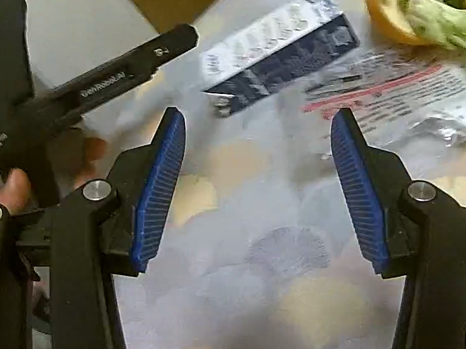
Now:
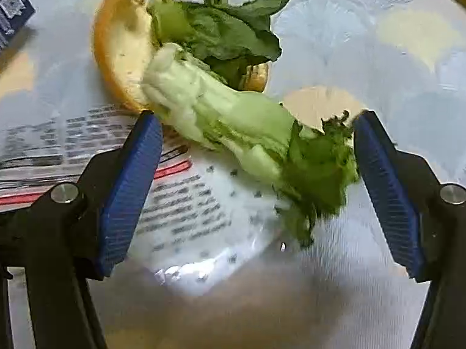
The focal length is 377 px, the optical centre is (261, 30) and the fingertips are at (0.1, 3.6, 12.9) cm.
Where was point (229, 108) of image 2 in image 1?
[457, 19]
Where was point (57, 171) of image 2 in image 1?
[359, 82]
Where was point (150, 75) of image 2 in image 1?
[411, 8]
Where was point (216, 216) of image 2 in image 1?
[459, 86]
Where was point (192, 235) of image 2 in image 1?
[447, 95]
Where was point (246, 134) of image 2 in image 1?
out of view
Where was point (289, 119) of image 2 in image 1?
out of view
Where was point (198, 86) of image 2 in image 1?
[438, 9]
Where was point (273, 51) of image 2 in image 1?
out of view
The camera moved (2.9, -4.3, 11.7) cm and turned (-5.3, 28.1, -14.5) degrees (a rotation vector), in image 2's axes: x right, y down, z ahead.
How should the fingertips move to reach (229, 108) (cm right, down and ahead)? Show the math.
Match in image 1: (457, 19)
Lens distortion: noticeable, but triangulation still works here
With the camera's turn undone = (457, 19) rotated by (5.3, -28.1, 14.5) degrees = (260, 9)
Parallax in y = 9 - 108 = -99 px
Pixels from centre = 9 - 30 = -21 px
Depth = (focal length * move down - pixels from centre * move ahead) / parallax = (377 * (-4.3) - (-21) * 11.7) / (-99) = (-1621.1 - (-245.7)) / (-99) = -1375.4 / (-99) = 13.9 cm
Right of the camera = (x - centre x) * depth / focal length = (229 - 261) * 13.9 / 377 = -1.2 cm
Down from the camera = (y - centre y) * depth / focal length = (108 - 30) * 13.9 / 377 = 2.9 cm
From the fingertips = (right, down, depth) - fingertips = (-1.2, 2.9, 13.9) - (0.1, 3.6, 12.9) = (-1.3, -0.7, 1.0) cm
Between the fingers? maybe
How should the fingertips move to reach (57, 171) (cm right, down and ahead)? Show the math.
Match in image 1: (359, 82)
Lens distortion: too large to triangulate
Estimated depth ≈ 14.1 cm
Right of the camera ≈ -9.0 cm
Down from the camera ≈ 6.3 cm
From the fingertips = (right, down, depth) - fingertips = (-9.0, 6.3, 14.1) - (0.1, 3.6, 12.9) = (-9.1, 2.7, 1.2) cm
Between the fingers? no
